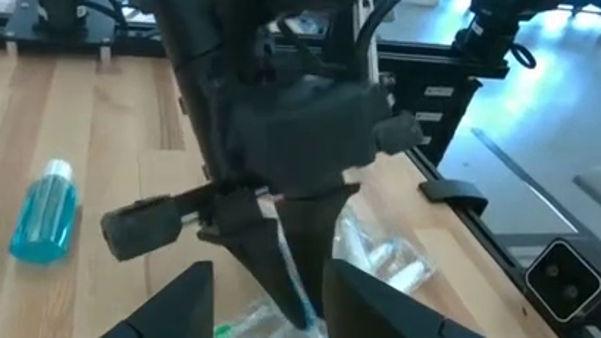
The breadth of the small teal bottle is about 0.04 meters.
